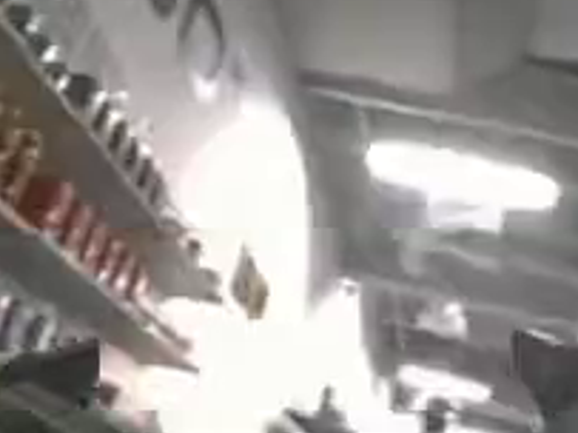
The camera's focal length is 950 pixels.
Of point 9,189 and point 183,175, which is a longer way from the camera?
point 183,175
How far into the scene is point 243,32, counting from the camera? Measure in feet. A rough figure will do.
approximately 16 ft
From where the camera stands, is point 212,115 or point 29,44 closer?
point 29,44
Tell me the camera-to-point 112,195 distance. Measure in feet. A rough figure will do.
approximately 10 ft
